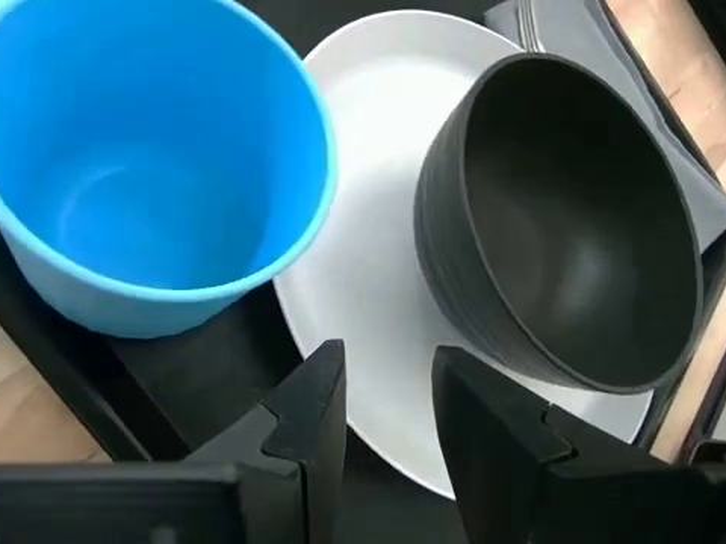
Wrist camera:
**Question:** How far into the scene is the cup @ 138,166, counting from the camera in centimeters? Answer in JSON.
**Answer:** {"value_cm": 18.3}

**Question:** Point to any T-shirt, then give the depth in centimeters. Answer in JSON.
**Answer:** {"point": null, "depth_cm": null}

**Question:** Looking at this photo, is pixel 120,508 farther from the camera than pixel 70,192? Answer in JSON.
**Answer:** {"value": false}

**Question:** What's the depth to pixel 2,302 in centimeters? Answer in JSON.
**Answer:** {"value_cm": 14.5}

